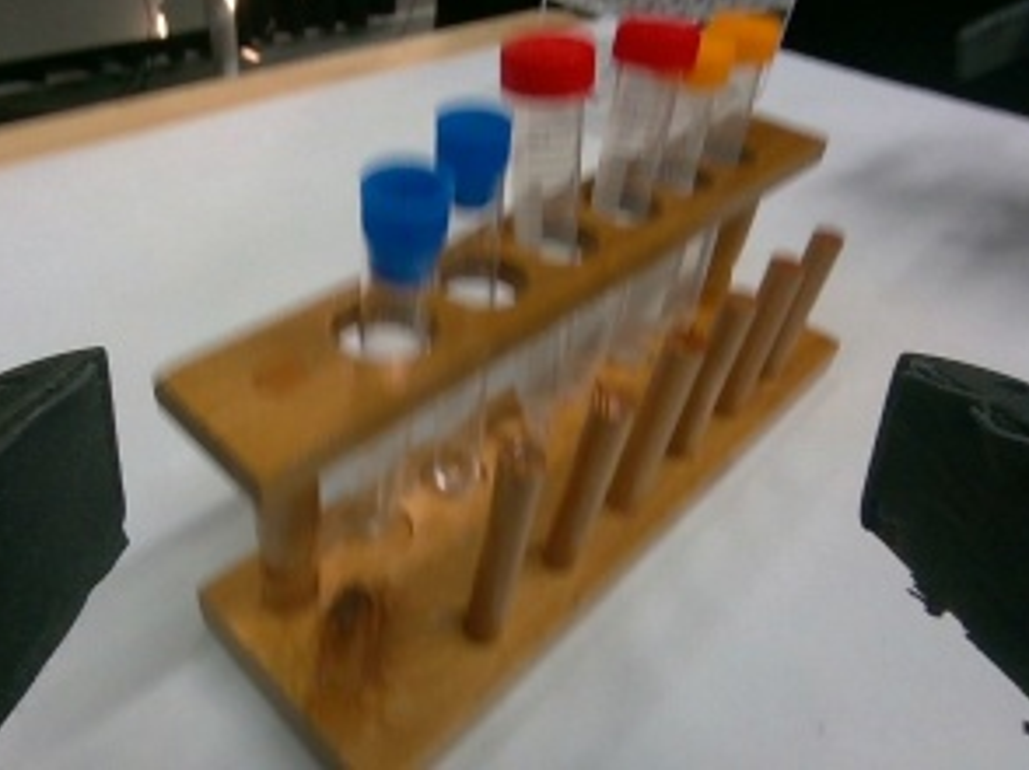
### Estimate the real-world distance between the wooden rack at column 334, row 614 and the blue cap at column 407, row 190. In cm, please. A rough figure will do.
10 centimeters

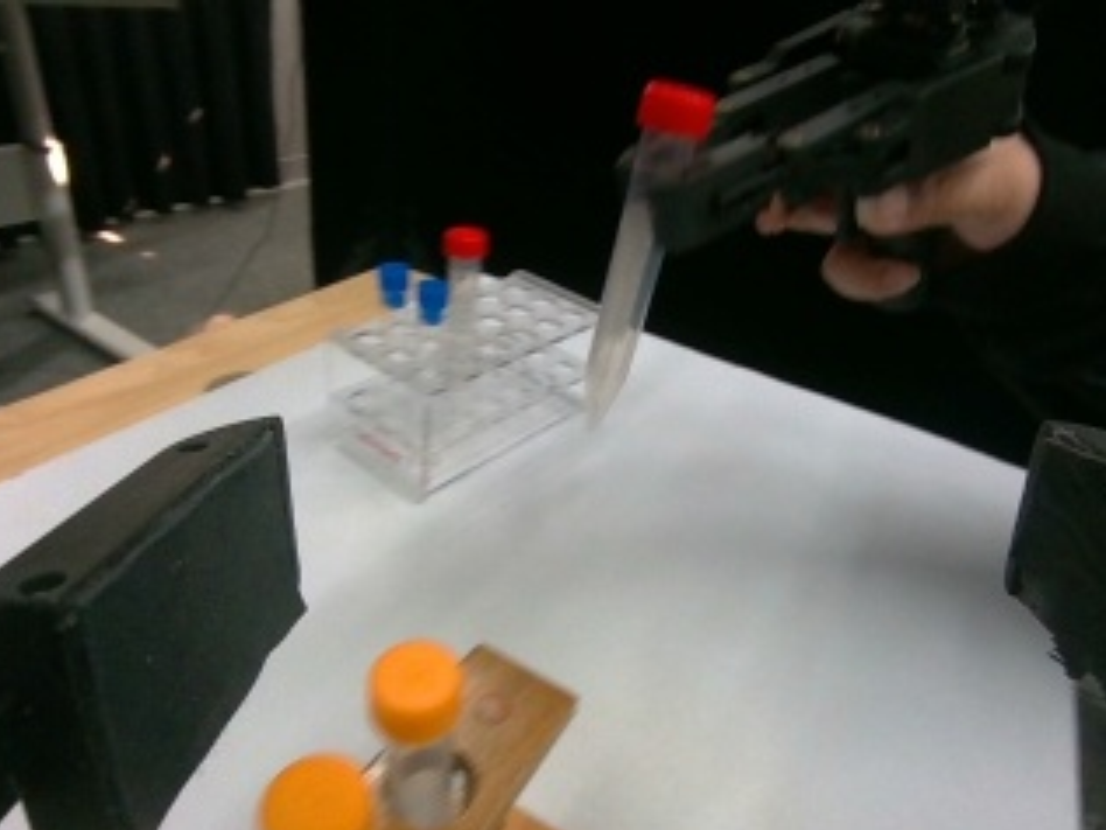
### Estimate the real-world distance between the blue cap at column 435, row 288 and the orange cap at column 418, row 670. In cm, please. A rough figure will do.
24 centimeters

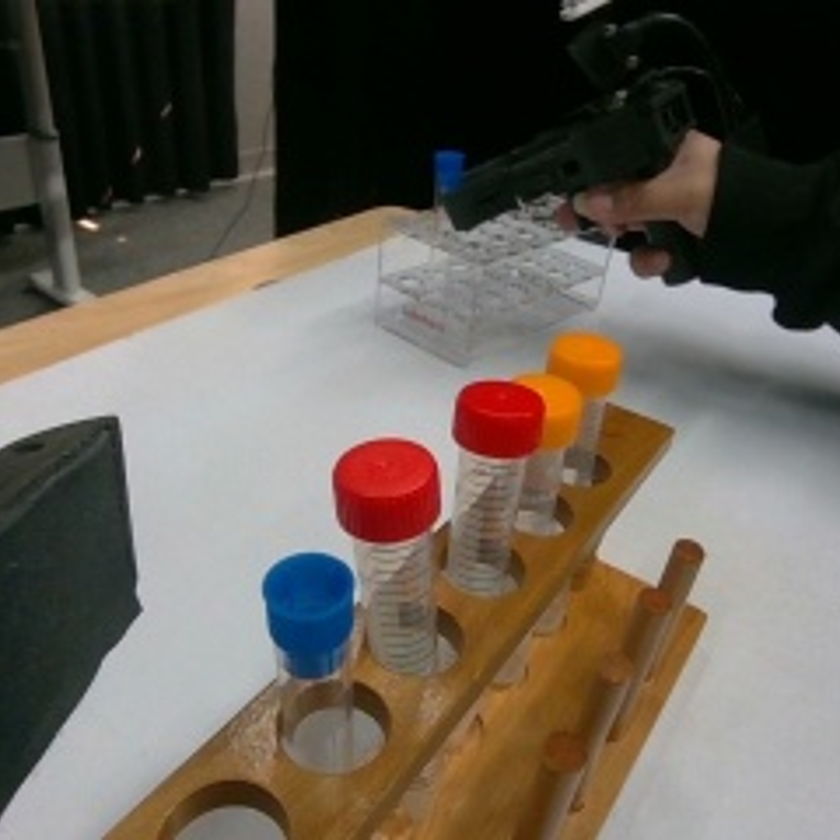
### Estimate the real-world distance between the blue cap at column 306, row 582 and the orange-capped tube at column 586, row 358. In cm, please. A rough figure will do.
11 centimeters

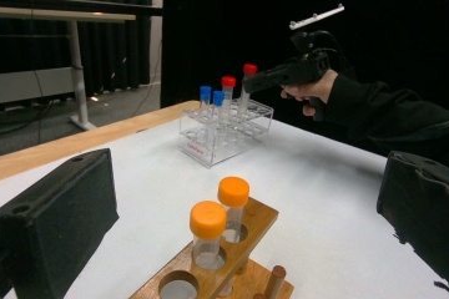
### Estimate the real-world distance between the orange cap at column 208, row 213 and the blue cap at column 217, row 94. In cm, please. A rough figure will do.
27 centimeters

